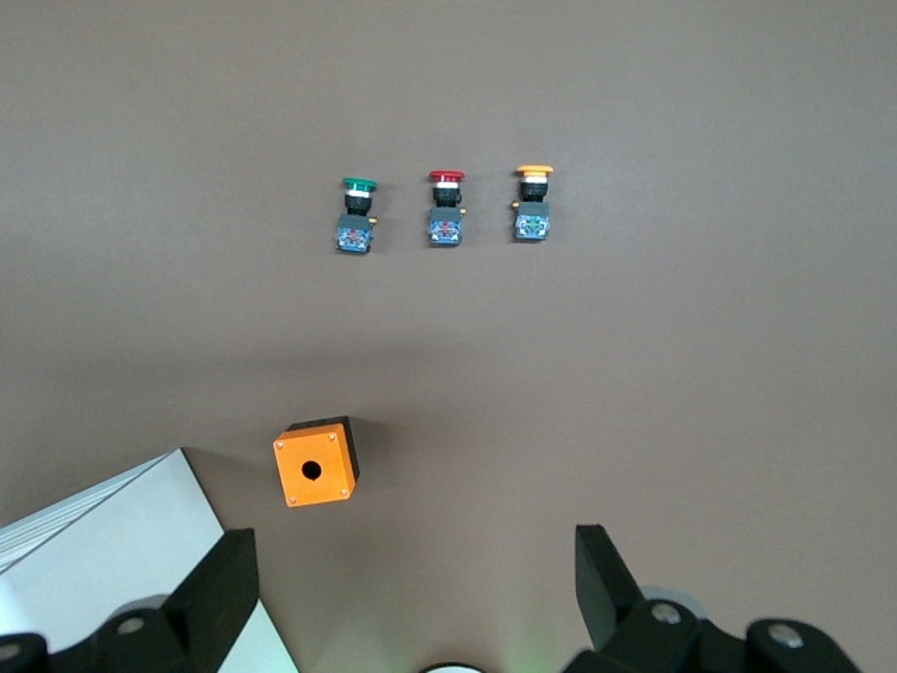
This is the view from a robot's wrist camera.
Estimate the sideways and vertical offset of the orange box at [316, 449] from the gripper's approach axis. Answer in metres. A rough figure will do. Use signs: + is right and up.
(-0.13, -0.11)
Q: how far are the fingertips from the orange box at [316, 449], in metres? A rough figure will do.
0.45
